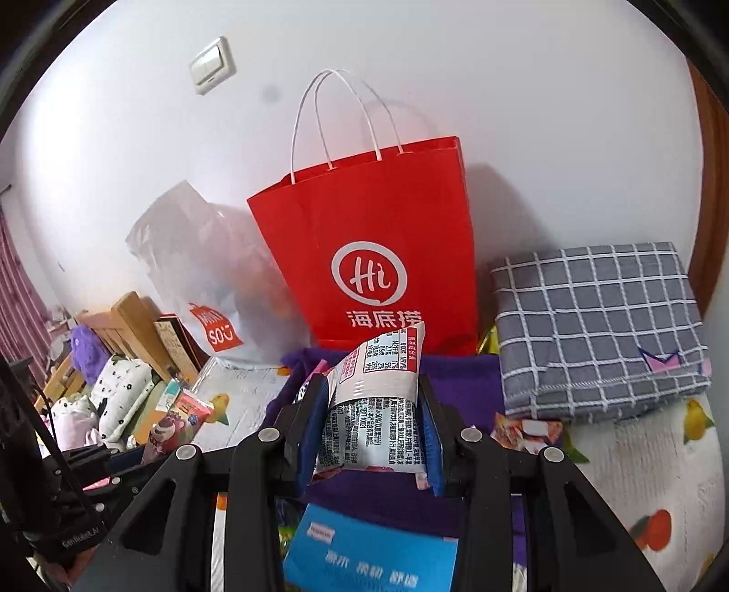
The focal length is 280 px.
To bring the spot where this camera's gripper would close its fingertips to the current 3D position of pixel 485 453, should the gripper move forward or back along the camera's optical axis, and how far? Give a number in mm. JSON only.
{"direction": "back", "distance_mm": 63}

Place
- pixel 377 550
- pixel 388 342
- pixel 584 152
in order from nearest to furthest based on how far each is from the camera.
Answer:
pixel 388 342, pixel 377 550, pixel 584 152

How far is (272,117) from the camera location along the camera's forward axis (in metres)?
0.33

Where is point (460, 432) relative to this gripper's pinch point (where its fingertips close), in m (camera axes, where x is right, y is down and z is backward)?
(0.027, 0.001, 0.052)

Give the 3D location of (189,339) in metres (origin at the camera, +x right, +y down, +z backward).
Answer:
(-0.570, 0.094, -0.749)

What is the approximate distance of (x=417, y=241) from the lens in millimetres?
261

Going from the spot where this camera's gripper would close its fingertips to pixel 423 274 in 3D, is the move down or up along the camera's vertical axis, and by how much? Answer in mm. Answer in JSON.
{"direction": "up", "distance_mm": 73}

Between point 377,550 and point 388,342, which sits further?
point 377,550

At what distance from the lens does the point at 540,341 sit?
0.908 feet

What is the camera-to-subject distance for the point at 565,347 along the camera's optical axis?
0.862 ft

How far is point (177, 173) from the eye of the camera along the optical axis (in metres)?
0.41

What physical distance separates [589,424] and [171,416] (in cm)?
40.1

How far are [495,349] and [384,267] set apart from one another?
0.18m

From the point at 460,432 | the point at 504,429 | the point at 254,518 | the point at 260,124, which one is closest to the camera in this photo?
the point at 254,518

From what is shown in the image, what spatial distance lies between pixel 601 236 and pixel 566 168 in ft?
0.39

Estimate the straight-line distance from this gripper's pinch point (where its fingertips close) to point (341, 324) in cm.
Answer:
24.5

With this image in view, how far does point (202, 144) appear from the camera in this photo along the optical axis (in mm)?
368

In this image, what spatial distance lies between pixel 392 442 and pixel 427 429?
13 mm

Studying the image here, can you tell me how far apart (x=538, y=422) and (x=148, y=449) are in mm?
319

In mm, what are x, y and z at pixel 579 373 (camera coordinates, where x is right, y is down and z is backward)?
(225, 68, -236)

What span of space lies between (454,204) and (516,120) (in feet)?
0.60

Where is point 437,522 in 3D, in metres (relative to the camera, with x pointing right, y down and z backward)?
(0.065, 0.204, -0.208)

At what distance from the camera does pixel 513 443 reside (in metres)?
0.20

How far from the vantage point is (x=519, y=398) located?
0.25 m

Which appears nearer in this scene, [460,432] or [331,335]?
[460,432]

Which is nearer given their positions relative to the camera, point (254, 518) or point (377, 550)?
point (254, 518)

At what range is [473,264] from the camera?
0.874 feet
